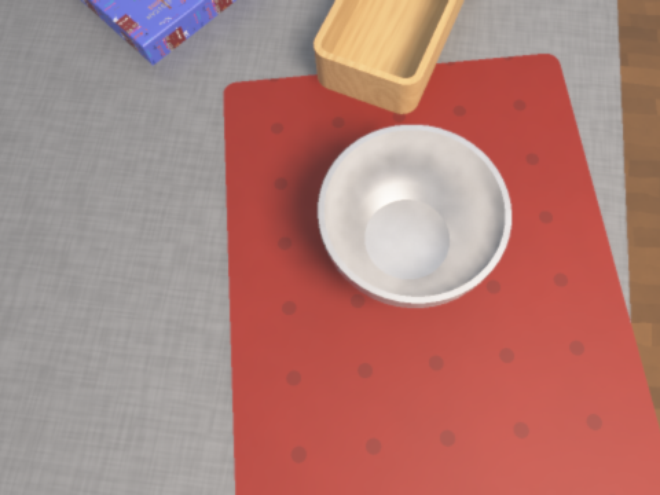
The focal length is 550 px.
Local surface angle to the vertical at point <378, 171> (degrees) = 32°
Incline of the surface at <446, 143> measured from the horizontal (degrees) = 85°
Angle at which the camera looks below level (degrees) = 71°
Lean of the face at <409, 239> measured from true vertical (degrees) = 90°
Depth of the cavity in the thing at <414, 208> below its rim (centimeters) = 5.2 centimeters
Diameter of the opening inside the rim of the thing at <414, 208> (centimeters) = 10.8 centimeters
